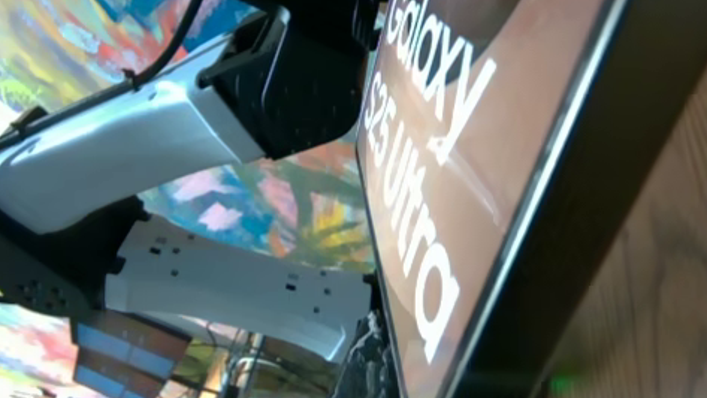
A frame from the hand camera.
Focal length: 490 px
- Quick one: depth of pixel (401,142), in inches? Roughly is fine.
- 3in
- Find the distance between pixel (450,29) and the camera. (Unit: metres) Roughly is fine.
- 0.06m
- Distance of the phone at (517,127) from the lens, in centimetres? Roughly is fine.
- 4cm
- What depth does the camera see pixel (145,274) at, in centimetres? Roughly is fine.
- 37cm
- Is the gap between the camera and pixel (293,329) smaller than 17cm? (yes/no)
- no
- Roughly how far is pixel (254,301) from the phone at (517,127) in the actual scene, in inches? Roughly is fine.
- 14in
